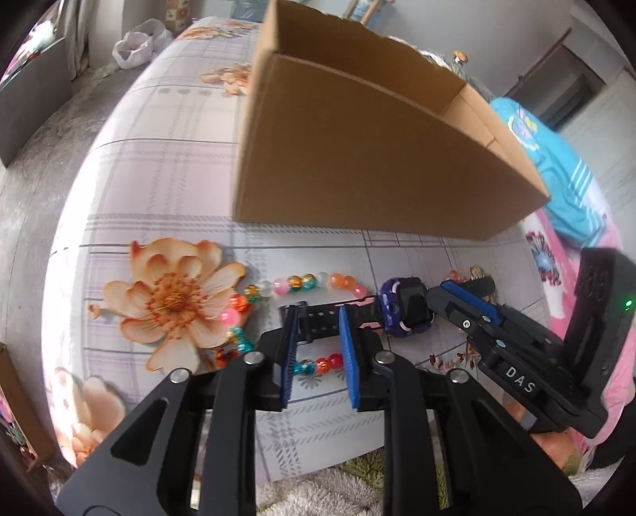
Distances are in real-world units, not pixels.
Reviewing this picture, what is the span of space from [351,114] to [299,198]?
6.4 cm

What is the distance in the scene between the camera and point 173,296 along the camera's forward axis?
0.391 ft

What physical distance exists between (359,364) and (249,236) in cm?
10.9

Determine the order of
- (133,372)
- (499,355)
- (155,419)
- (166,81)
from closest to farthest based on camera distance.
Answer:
1. (155,419)
2. (133,372)
3. (499,355)
4. (166,81)

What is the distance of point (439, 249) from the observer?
0.727 ft

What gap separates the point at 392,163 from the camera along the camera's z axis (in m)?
0.123

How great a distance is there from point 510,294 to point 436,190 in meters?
0.217

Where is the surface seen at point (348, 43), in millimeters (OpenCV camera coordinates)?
(35, -255, 215)

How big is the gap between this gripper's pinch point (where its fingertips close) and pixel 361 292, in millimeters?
46

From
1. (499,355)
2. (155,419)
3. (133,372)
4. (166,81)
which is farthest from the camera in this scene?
(166,81)

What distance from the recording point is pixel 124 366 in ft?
0.297

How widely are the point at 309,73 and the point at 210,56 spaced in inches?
12.14

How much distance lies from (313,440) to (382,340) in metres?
0.083

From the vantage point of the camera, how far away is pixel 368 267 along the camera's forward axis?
180mm

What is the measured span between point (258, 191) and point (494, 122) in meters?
0.315

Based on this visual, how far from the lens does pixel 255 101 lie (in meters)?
0.078

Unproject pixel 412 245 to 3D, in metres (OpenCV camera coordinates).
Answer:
(0.083, -0.007, 0.209)

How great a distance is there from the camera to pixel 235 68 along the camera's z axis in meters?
0.236

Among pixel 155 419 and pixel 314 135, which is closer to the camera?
pixel 155 419

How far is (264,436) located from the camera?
0.348 feet

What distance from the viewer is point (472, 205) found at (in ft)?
0.569

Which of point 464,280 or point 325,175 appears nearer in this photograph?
point 325,175

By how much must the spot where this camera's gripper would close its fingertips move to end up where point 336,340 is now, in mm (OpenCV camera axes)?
(10, 21, 17)

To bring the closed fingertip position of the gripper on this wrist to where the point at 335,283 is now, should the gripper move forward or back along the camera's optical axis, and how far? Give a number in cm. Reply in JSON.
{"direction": "forward", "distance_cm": 3.0}

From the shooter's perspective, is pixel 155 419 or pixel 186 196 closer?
pixel 155 419

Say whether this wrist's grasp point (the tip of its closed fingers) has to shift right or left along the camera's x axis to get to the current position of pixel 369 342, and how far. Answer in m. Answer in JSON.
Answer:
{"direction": "right", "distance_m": 0.020}

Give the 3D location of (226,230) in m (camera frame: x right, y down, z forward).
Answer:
(-0.061, -0.014, 0.150)
